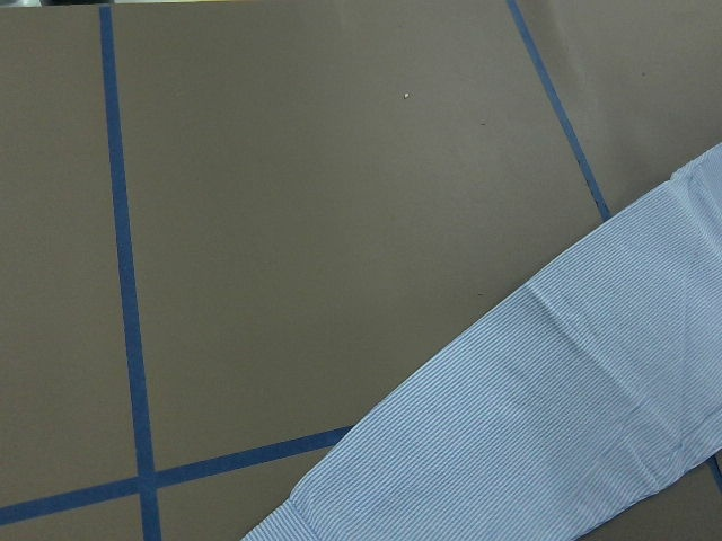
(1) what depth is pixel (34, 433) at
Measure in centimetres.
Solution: 32.4 centimetres
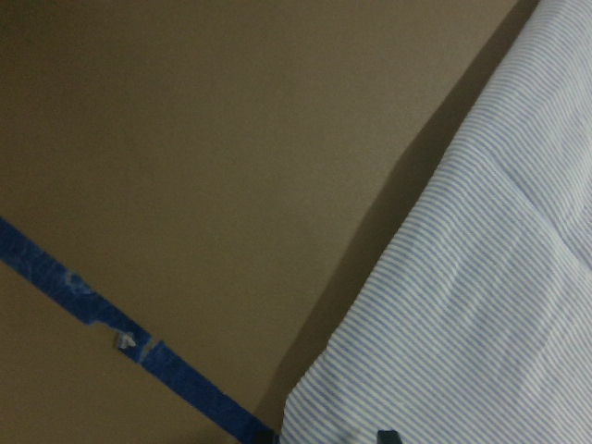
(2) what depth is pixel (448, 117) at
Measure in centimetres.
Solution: 19.7 centimetres
